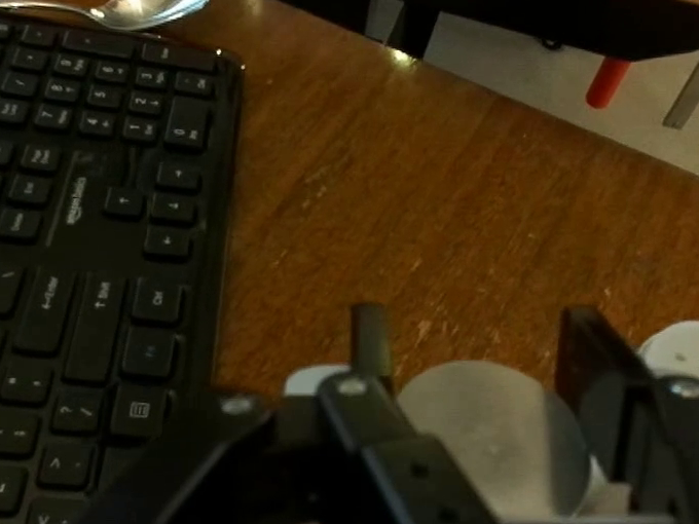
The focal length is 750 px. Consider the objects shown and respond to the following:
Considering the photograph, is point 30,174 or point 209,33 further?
point 209,33

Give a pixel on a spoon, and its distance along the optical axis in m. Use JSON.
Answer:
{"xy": [22, 7], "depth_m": 0.398}

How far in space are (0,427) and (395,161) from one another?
8.67 inches

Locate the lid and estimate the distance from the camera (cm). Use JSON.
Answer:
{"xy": [473, 436], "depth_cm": 15.9}

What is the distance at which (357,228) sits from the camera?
0.348 meters

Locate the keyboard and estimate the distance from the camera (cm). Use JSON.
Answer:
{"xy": [1, 312], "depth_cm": 26.9}

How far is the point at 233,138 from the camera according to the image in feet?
1.201

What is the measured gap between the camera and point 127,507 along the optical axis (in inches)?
3.71

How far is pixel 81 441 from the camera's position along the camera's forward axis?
0.249 m

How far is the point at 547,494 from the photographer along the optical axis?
0.151 meters

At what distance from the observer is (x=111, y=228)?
30.7cm

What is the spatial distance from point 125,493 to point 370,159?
0.296 m

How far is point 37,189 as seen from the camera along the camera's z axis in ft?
1.008

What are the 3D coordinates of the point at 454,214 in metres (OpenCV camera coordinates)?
(0.050, -0.023, 0.363)

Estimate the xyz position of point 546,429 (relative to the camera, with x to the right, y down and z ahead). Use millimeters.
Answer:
(41, 35, 159)

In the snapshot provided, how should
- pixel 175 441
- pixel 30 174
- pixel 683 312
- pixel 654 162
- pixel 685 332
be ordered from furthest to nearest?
pixel 654 162 > pixel 683 312 > pixel 30 174 > pixel 685 332 > pixel 175 441

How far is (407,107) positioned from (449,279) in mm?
117

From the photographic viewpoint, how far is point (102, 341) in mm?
270

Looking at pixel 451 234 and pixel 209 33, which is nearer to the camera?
pixel 451 234

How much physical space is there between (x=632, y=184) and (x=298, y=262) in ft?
0.608
